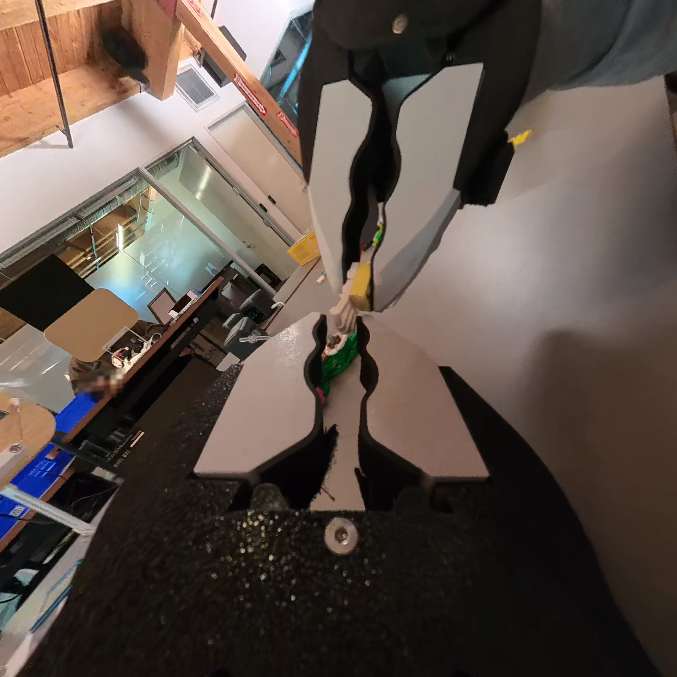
Pixel 532,384 — depth in centimeters?
~13.9 centimeters

is pixel 109,300 further away than 100 centimeters from cam
Yes

What's the camera's distance to pixel 232,201 in centimeters?
~455.7 centimeters

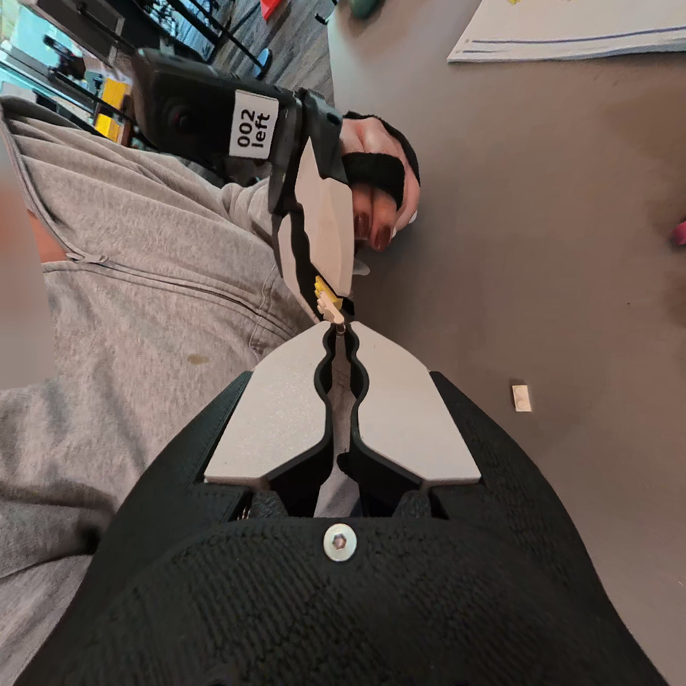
Pixel 333,148 — depth in centimeters?
~14.1 centimeters

is pixel 297,9 further away than 100 centimeters from cam
Yes

What's the camera's distance to pixel 157,450 in centimeters?
~20.6 centimeters

